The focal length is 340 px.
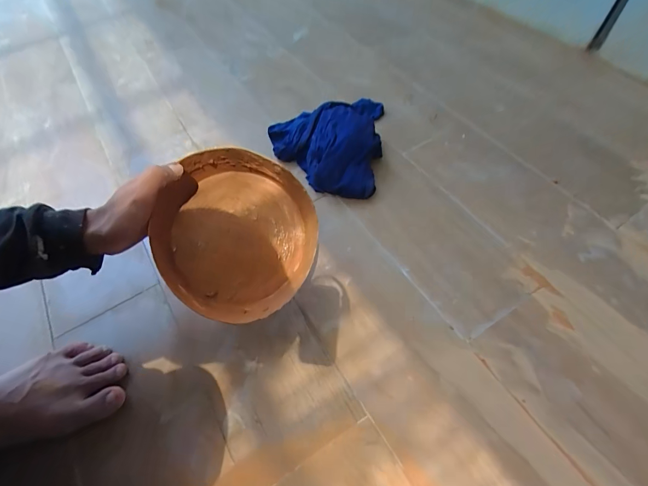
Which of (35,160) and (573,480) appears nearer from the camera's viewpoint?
(573,480)

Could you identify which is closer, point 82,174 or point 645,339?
point 645,339

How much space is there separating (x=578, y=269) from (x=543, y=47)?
60.2cm

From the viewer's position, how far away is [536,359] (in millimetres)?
415

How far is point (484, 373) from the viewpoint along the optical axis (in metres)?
0.409

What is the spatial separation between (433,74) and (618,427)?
0.645 m

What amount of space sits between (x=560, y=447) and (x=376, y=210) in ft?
1.207

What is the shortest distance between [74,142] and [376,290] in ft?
2.158

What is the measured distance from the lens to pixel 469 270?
48.7 cm

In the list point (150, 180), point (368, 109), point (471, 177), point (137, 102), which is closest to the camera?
point (150, 180)

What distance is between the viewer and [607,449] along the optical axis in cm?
36.3

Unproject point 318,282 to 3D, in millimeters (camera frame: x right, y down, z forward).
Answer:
(-8, 57, 490)

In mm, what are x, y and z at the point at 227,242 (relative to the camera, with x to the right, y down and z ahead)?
(-115, -1, 413)

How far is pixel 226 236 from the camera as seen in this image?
414 millimetres

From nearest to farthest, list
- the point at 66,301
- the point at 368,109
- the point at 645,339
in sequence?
the point at 645,339 → the point at 66,301 → the point at 368,109

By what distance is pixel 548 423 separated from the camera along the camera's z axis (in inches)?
14.91

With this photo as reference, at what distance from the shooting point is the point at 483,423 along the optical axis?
380 mm

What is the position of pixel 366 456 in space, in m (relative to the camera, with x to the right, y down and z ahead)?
(0.047, 0.232, 0.372)

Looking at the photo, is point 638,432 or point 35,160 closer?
point 638,432

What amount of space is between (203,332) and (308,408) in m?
0.177

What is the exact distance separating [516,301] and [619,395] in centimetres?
14.2

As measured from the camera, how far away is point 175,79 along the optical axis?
2.599 feet

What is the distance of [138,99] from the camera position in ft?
2.418
